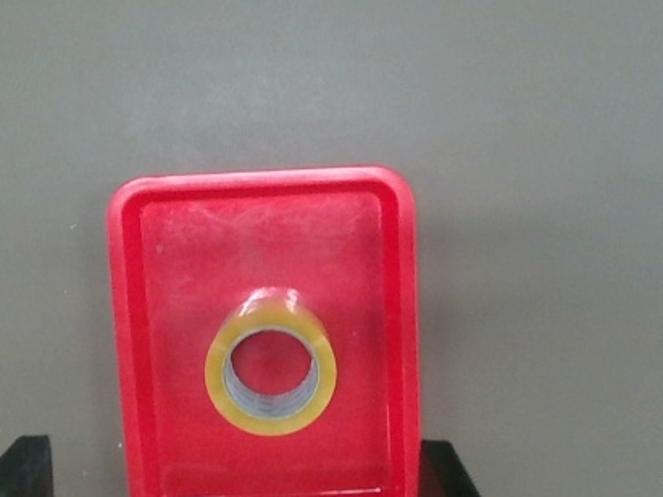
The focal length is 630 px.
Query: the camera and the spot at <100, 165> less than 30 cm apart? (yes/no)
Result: no
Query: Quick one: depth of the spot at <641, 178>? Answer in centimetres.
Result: 58.5 cm.
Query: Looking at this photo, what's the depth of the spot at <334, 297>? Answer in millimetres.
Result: Roughly 577 mm from the viewpoint.
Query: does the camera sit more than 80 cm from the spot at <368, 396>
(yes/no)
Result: no
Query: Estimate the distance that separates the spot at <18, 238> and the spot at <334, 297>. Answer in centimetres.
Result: About 29.4 cm, straight-line.
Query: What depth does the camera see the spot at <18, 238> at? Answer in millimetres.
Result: 547 mm, roughly.
